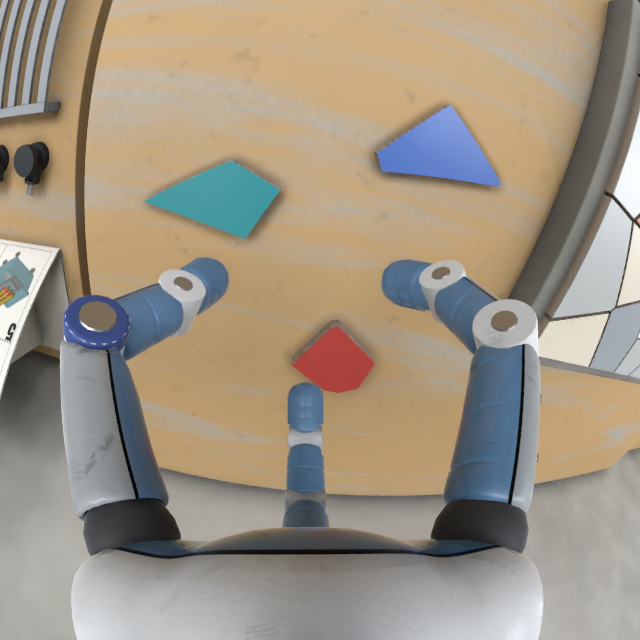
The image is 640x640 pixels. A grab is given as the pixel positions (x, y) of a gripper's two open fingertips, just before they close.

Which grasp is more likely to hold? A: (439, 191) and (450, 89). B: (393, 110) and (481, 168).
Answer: A

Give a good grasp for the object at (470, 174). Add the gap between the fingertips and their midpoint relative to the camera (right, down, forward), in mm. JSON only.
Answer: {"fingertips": [[435, 192], [444, 86]], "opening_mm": 67, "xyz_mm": [72, -107, 160]}

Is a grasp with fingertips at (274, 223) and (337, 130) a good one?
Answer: No

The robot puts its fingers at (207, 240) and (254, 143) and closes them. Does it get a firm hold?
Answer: Yes

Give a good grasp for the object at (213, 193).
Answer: [[187, 237], [268, 148]]

